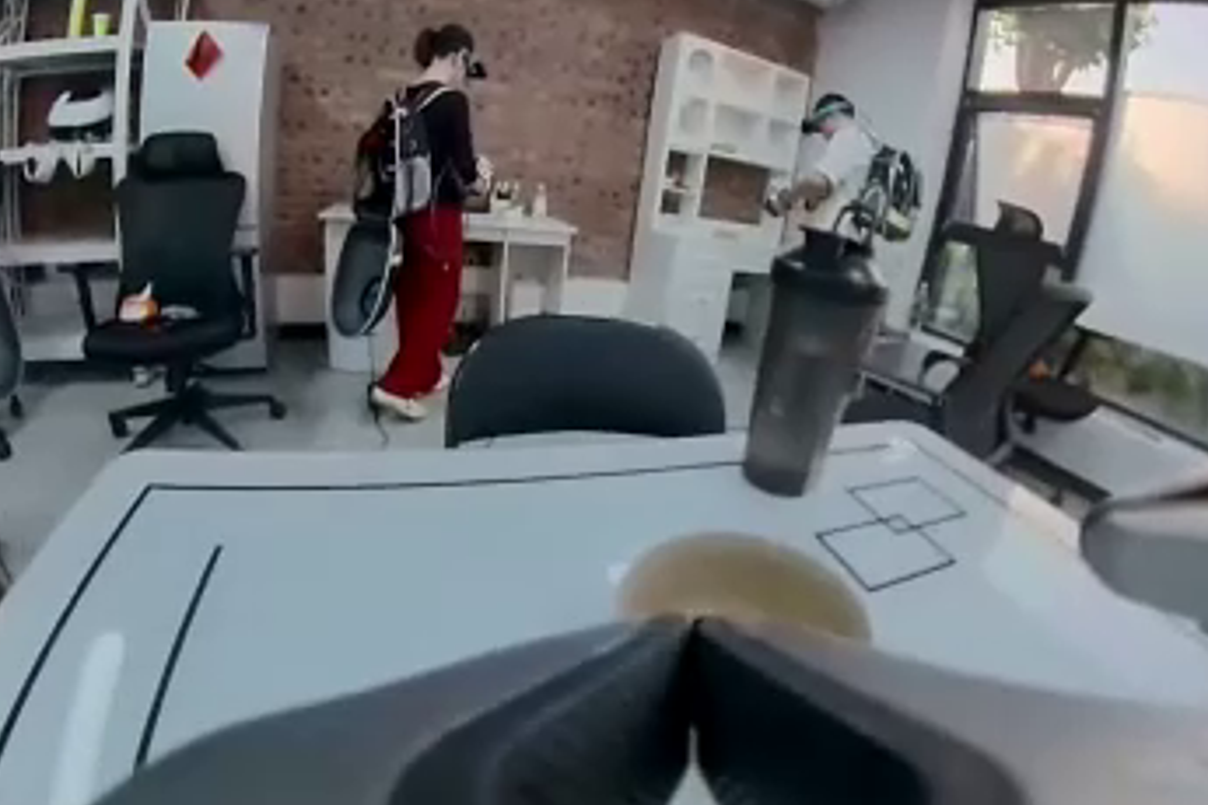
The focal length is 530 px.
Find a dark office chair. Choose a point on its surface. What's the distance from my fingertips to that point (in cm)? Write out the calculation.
Where the fingertips would meet: pixel (718, 597), depth ≈ 11.0 cm
Dark office chair: pixel (586, 386), depth ≈ 82.8 cm
Ahead = object depth − fingertip depth = 82.8 − 11.0 = 71.8 cm
Right of the fingertips ≈ -16.0 cm
Down from the fingertips ≈ -0.2 cm
Straight-line distance = √(ahead² + right² + down²) = √(71.8² + (-16.0)² + (-0.2)²) = 73.6 cm
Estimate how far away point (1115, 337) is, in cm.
233.1
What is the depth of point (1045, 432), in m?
2.297
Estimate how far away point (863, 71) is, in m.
3.306
